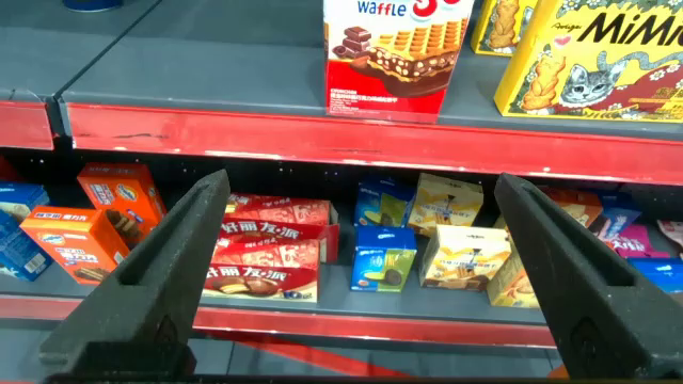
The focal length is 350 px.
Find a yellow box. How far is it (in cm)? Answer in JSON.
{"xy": [603, 59], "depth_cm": 27.7}
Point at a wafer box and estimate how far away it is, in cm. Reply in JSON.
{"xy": [393, 53], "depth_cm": 25.8}
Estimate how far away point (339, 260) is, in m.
0.659
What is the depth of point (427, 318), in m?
0.609
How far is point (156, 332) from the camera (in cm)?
7.3
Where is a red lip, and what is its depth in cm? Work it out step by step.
Position in the image: (320, 130)
Edge pixels: (374, 165), (376, 123)
Span in the image = √((376 - 374)² + (165 - 123)²) = 42 px
True span ≈ 3.7 cm
Distance from the camera = focal length · true span / span in the image = 350 · 3.7 / 42 = 30.8 cm
